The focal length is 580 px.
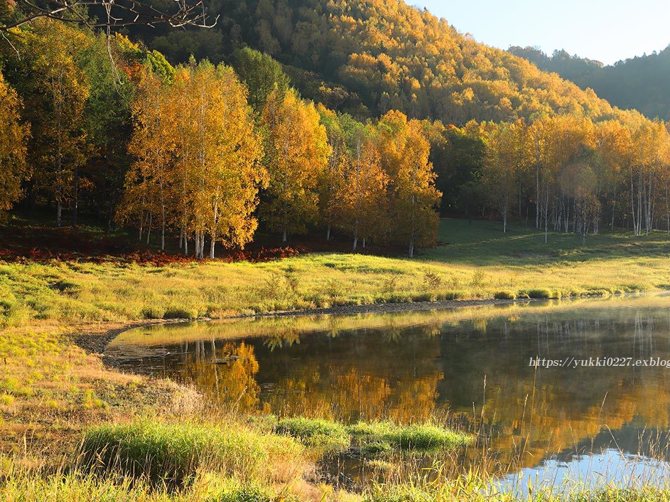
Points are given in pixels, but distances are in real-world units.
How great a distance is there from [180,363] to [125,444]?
10.3 metres

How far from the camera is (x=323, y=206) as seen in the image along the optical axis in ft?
185

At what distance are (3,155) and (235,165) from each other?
46.7 feet

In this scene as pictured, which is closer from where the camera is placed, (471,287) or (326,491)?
(326,491)

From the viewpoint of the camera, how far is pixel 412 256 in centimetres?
5408

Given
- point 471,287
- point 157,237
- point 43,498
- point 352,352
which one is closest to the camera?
point 43,498

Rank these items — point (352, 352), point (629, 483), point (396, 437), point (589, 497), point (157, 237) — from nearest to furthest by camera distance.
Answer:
point (589, 497) → point (629, 483) → point (396, 437) → point (352, 352) → point (157, 237)

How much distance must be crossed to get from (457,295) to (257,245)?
19420mm

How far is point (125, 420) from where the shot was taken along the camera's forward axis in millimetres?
10194

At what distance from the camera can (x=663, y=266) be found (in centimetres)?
5010

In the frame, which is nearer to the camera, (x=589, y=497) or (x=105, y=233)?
(x=589, y=497)

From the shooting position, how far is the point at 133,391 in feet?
43.9

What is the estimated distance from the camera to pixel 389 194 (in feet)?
194

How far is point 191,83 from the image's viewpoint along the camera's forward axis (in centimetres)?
4097

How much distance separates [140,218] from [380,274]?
1713 cm

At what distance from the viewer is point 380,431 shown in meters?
10.6

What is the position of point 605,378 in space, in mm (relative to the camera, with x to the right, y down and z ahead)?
(7323, 3457, 15568)

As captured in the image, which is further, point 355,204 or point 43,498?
point 355,204

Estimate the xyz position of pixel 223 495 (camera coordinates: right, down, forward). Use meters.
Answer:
(-1.10, 2.42, 5.79)

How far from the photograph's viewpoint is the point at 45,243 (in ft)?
119

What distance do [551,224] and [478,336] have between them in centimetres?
6049

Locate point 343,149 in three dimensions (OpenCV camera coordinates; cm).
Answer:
(99, -1121, 6437)

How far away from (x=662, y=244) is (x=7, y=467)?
218ft
